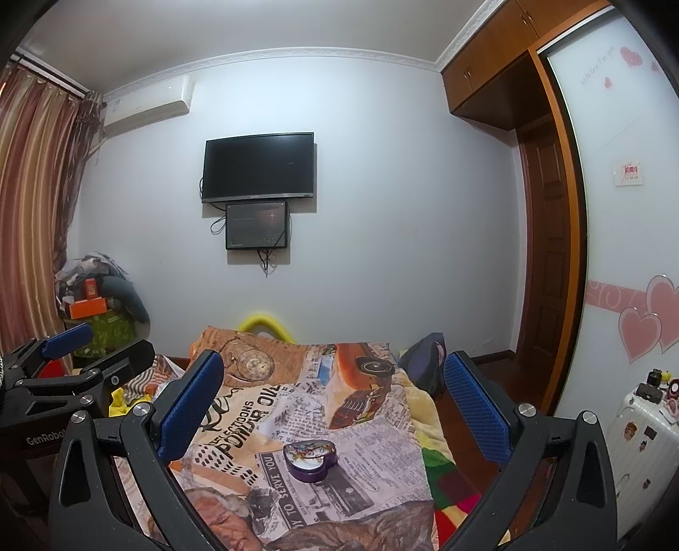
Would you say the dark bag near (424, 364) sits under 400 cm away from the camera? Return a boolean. true
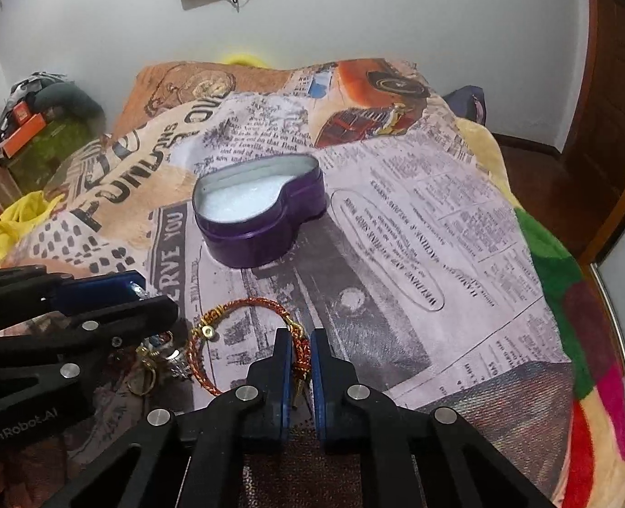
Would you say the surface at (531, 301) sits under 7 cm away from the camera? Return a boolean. false
